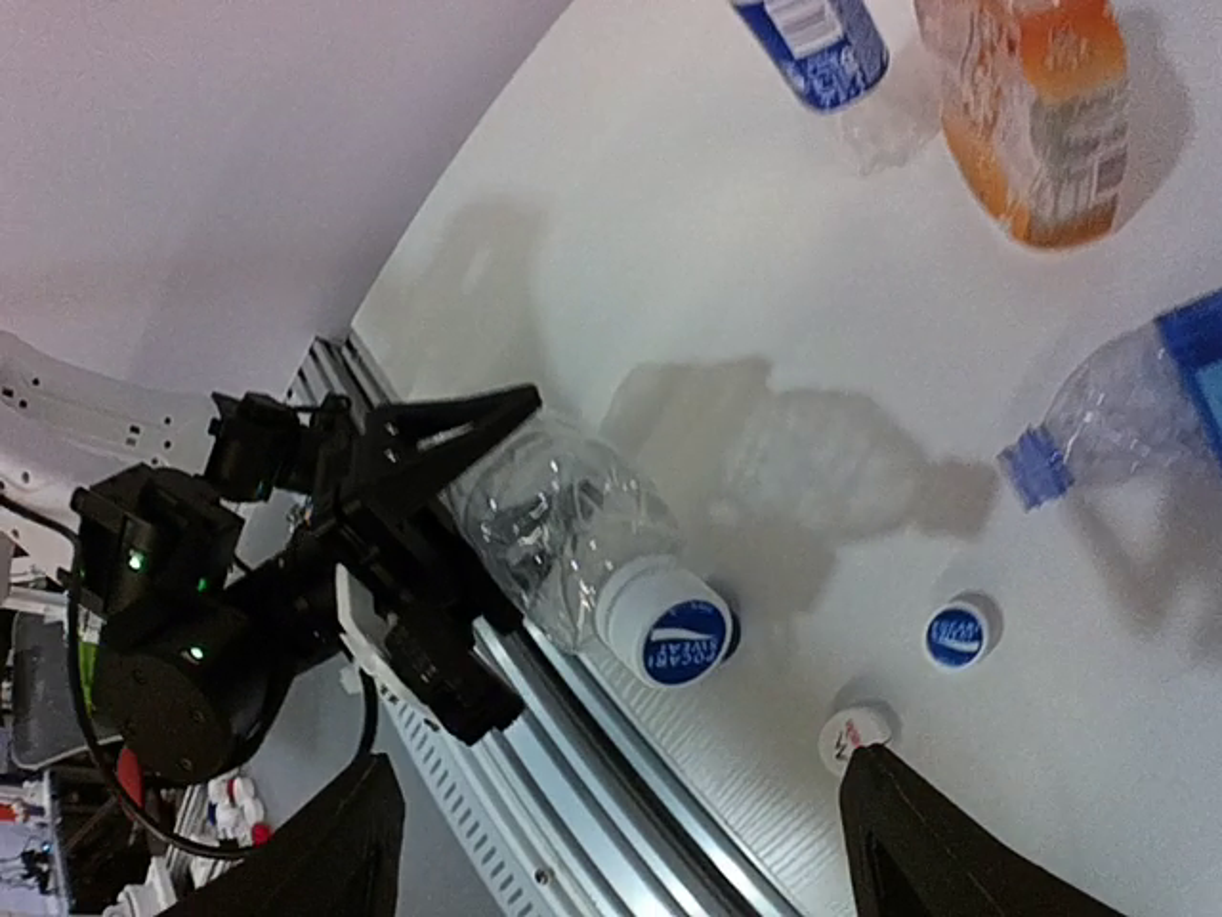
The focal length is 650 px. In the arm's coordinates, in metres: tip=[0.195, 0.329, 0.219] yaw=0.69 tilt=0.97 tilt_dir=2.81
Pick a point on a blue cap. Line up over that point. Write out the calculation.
Blue cap: at (1033, 463)
Spot straight below the gripper: (915, 702)
Offset right in the picture ≈ 0.068 m
Offset up in the picture ≈ 0.088 m
Picture right, in the arm's axes = (cos(yaw), sin(yaw)) = (cos(0.69), sin(0.69)) = (0.771, 0.637)
Picture up, in the arm's axes = (-sin(yaw), cos(yaw)) = (-0.637, 0.771)
Move = offset right · picture right + offset up · picture up = 0.068 · (0.771, 0.637) + 0.088 · (-0.637, 0.771) = (-0.004, 0.111) m
New position = tip + move = (0.195, 0.329) + (-0.004, 0.111) = (0.191, 0.440) m
Length of the move = √((-0.004)² + 0.111²) = 0.111 m
Lined up already (within 0.02 m)? 0.111 ≥ 0.02, so no
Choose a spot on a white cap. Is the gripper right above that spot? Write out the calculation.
White cap: at (854, 726)
Spot straight below the gripper: (915, 702)
Offset right in the picture ≈ -0.026 m
Offset up in the picture ≈ -0.007 m
Picture right, in the arm's axes = (cos(yaw), sin(yaw)) = (cos(0.69), sin(0.69)) = (0.771, 0.637)
Picture up, in the arm's axes = (-sin(yaw), cos(yaw)) = (-0.637, 0.771)
Move = offset right · picture right + offset up · picture up = -0.026 · (0.771, 0.637) + (-0.007) · (-0.637, 0.771) = (-0.016, -0.022) m
New position = tip + move = (0.195, 0.329) + (-0.016, -0.022) = (0.179, 0.307) m
Length of the move = √((-0.016)² + (-0.022)²) = 0.027 m
Lined up (within 0.02 m)? 0.027 ≥ 0.02, so no
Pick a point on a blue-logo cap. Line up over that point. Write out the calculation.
Blue-logo cap: at (957, 635)
Spot straight below the gripper: (915, 702)
Offset right in the picture ≈ 0.024 m
Offset up in the picture ≈ 0.027 m
Picture right, in the arm's axes = (cos(yaw), sin(yaw)) = (cos(0.69), sin(0.69)) = (0.771, 0.637)
Picture up, in the arm's axes = (-sin(yaw), cos(yaw)) = (-0.637, 0.771)
Move = offset right · picture right + offset up · picture up = 0.024 · (0.771, 0.637) + 0.027 · (-0.637, 0.771) = (0.001, 0.036) m
New position = tip + move = (0.195, 0.329) + (0.001, 0.036) = (0.196, 0.365) m
Length of the move = √(0.001² + 0.036²) = 0.036 m
Lined up already (within 0.02 m)? 0.036 ≥ 0.02, so no
